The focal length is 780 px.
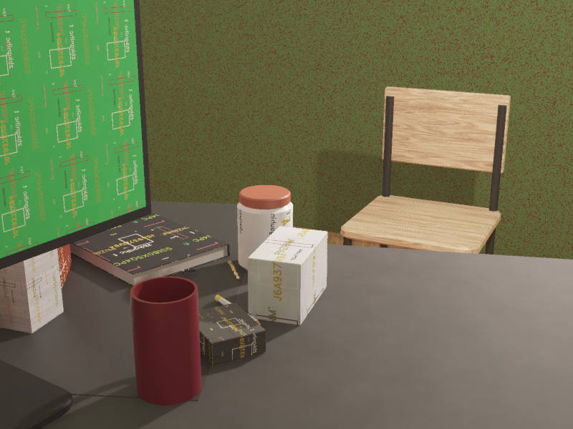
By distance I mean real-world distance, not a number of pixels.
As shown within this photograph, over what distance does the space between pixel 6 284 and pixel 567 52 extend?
2709mm

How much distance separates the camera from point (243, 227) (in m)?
1.10

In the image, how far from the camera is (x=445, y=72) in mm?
3331

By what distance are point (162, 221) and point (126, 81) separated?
431 mm

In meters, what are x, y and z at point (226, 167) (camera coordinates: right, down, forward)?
(-0.301, -0.236, 3.941)

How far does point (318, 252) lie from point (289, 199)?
12.1cm

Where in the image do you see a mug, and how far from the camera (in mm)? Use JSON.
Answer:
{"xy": [166, 339], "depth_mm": 768}

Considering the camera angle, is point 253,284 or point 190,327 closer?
point 190,327

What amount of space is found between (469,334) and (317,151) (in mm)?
2793

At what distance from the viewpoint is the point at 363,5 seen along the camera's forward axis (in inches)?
133.77

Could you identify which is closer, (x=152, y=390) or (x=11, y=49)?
(x=11, y=49)

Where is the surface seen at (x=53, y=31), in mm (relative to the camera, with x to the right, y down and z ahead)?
(-231, -182, 775)

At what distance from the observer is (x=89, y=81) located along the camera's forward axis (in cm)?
82.4

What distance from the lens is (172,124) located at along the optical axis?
4.01 m

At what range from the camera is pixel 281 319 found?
0.97 m

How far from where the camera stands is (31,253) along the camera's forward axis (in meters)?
0.80

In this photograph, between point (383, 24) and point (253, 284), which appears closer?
point (253, 284)

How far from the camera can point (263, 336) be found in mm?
888
